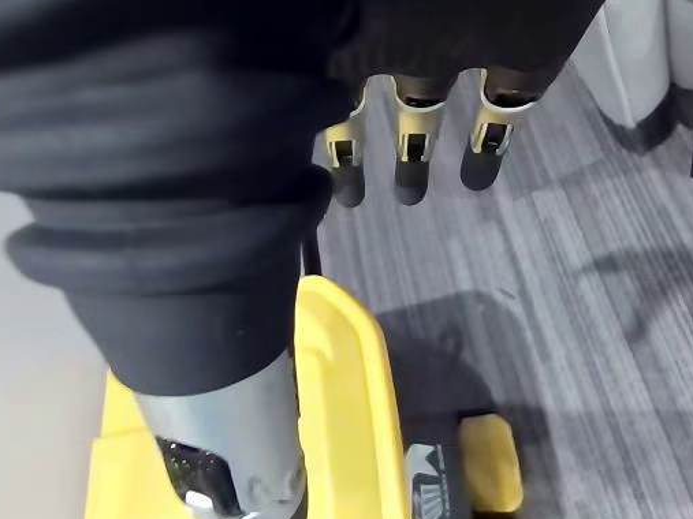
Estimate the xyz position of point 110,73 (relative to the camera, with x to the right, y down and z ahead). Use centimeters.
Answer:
(-2.3, -1.8, 4.2)

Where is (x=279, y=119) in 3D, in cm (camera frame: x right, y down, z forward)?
(-0.8, -1.6, 5.0)

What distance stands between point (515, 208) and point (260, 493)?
2.279 ft

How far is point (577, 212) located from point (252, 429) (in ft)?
2.226

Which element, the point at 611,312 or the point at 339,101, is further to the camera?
the point at 611,312

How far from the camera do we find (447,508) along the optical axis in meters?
0.384

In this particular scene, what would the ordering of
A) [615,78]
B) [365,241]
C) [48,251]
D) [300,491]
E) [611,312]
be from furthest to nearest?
[365,241] → [611,312] → [615,78] → [300,491] → [48,251]

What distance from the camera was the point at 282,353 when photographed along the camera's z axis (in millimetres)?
62

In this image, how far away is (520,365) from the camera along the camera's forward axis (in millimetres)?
602

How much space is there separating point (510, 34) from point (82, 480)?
1.662 ft

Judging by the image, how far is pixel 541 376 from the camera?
581 mm

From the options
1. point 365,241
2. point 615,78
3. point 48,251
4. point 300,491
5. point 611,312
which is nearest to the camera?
point 48,251

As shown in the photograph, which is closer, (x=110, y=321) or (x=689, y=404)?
(x=110, y=321)

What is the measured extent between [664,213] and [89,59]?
696 mm

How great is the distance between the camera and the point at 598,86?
43.4cm

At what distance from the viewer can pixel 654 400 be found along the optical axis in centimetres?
50.2

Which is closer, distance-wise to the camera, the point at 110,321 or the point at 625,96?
the point at 110,321

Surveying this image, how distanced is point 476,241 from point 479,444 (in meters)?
0.328

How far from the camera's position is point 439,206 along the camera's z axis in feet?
2.521

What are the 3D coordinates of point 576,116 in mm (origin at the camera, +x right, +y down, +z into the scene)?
(364, -226, 668)

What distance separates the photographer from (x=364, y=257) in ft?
2.761

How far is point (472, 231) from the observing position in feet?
2.352

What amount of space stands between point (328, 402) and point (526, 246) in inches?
19.62
